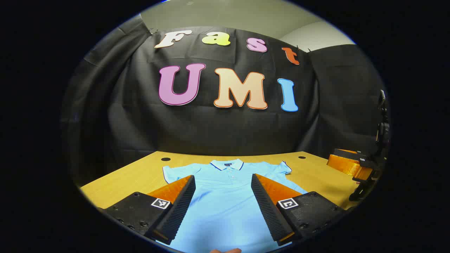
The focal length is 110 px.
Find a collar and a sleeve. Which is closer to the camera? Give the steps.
Collar: pixel (236, 164), depth ≈ 48.9 cm
Sleeve: pixel (174, 174), depth ≈ 35.7 cm
Depths: 35.7 < 48.9
Closer to the camera: sleeve
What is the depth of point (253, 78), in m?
0.657
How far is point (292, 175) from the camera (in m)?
0.340
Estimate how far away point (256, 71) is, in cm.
66.1
